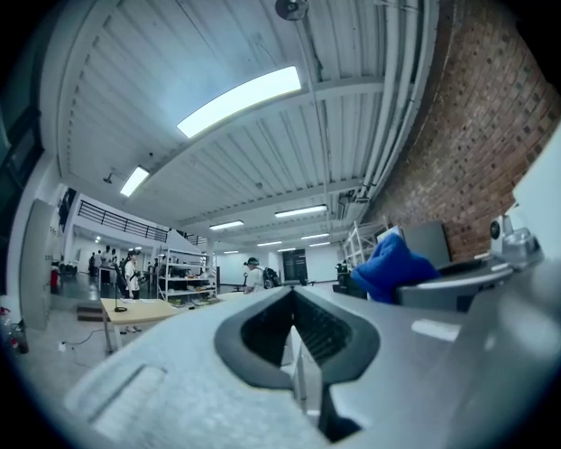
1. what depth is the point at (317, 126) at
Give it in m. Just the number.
1.44
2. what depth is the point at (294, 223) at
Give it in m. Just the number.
4.25
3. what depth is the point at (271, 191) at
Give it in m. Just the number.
2.90
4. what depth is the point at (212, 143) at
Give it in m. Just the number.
1.56
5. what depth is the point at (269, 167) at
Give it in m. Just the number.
2.15
